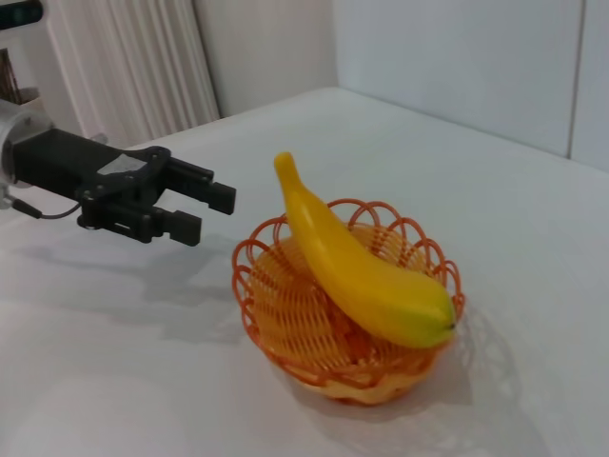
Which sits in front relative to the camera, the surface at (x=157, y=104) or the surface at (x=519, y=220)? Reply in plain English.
the surface at (x=519, y=220)
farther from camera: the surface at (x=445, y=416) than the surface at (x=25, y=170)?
No.
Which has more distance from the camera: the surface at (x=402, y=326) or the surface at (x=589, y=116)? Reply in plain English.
I'd go with the surface at (x=589, y=116).
